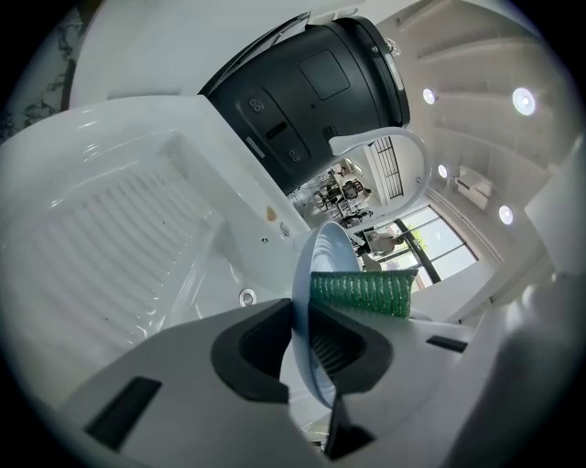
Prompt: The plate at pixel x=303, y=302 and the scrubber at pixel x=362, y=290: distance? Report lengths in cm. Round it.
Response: ~5 cm.

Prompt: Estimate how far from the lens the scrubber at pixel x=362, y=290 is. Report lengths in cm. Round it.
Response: ~9 cm.

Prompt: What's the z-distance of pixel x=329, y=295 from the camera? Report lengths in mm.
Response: ~101 mm.

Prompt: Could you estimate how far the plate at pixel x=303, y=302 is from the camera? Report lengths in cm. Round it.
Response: ~10 cm.

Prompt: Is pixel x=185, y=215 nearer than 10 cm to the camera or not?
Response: No.

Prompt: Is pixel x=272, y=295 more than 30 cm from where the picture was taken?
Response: Yes.

